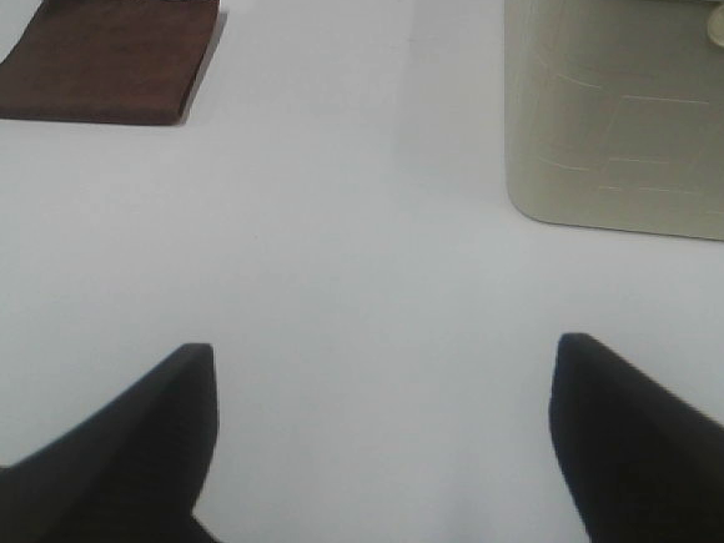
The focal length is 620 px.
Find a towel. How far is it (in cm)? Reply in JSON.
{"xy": [102, 54], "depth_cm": 55.4}
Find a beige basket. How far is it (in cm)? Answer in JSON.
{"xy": [642, 106], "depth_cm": 35.3}
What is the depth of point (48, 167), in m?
0.476
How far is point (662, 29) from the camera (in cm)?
31.1
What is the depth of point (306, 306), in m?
0.408
